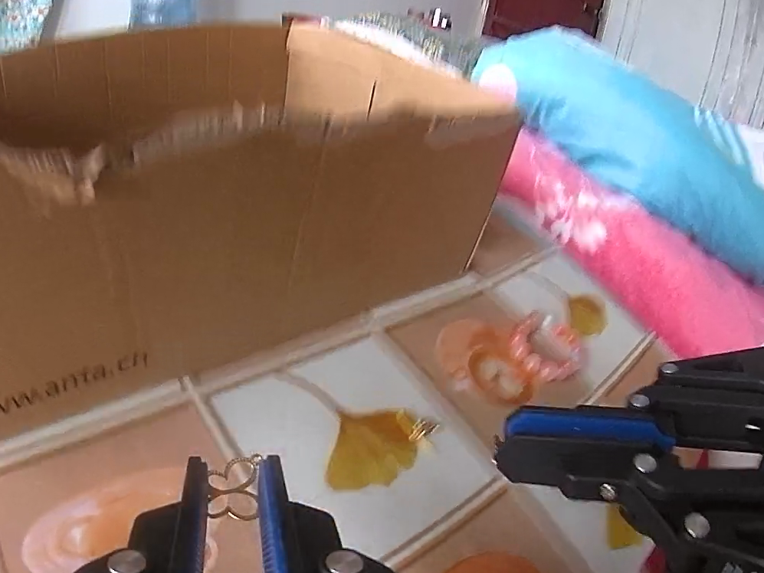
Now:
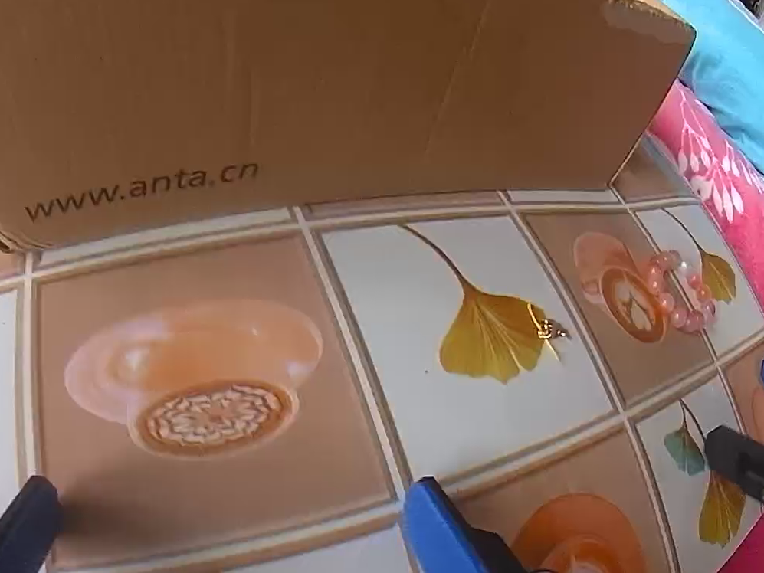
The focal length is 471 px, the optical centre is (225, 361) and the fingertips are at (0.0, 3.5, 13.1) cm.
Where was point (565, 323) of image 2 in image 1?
[436, 416]
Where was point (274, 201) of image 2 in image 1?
[166, 376]
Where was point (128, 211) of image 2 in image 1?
[46, 407]
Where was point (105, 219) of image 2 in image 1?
[28, 416]
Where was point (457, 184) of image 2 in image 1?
[321, 322]
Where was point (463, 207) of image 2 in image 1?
[331, 340]
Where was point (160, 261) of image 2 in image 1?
[80, 447]
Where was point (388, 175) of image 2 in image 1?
[259, 334]
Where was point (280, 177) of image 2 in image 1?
[166, 357]
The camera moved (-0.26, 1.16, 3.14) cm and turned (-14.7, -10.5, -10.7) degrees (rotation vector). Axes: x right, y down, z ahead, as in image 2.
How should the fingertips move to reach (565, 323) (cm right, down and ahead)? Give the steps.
Same point in image 1: (436, 416)
Lens distortion: too large to triangulate
Estimated depth ≈ 14.0 cm
Right of the camera ≈ 12.5 cm
Down from the camera ≈ -1.4 cm
From the fingertips = (right, down, depth) - fingertips = (12.5, -1.4, 14.0) - (0.0, 3.5, 13.1) = (12.5, -4.9, 0.9) cm
Between the fingers? no
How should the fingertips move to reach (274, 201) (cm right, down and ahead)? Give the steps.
Same point in image 1: (166, 376)
Lens distortion: too large to triangulate
Estimated depth ≈ 15.6 cm
Right of the camera ≈ 1.7 cm
Down from the camera ≈ -5.6 cm
From the fingertips = (right, down, depth) - fingertips = (1.7, -5.6, 15.6) - (0.0, 3.5, 13.1) = (1.7, -9.1, 2.5) cm
Between the fingers? no
